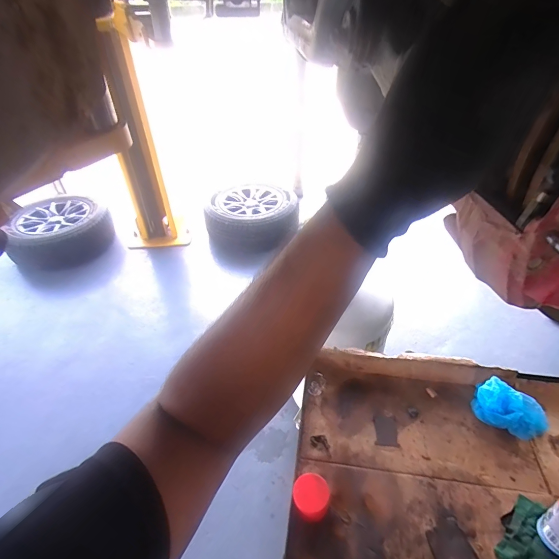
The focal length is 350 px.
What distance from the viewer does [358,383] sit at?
84.3 centimetres

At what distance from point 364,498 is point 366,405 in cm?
19.2

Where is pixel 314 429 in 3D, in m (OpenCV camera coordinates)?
(0.077, 0.329, 0.763)

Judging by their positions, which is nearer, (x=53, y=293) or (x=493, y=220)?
(x=493, y=220)

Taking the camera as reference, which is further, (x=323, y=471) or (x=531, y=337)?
(x=531, y=337)

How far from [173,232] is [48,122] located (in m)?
2.666

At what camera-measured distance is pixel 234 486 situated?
150.3 cm

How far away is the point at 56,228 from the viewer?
8.191ft

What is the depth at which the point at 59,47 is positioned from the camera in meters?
0.211

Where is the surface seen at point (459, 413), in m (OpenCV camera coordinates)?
(0.392, 0.293, 0.759)

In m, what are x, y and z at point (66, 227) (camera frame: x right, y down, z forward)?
(-1.540, -0.373, 2.519)

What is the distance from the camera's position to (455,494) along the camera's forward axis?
0.648 m

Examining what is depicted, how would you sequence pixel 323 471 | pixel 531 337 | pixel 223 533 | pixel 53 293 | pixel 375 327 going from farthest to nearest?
pixel 53 293 > pixel 531 337 > pixel 223 533 > pixel 375 327 > pixel 323 471

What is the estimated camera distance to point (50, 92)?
204 millimetres

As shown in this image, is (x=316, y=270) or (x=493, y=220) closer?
(x=316, y=270)

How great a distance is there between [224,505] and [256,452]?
24.1 centimetres

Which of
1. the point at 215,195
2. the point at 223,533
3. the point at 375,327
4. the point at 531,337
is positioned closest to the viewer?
the point at 375,327

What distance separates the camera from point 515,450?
0.708 m

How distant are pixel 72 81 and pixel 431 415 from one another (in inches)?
32.73

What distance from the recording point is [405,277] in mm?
2081

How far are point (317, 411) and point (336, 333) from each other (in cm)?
42.0

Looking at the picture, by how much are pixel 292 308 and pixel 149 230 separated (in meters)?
2.785

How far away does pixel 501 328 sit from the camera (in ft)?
6.435
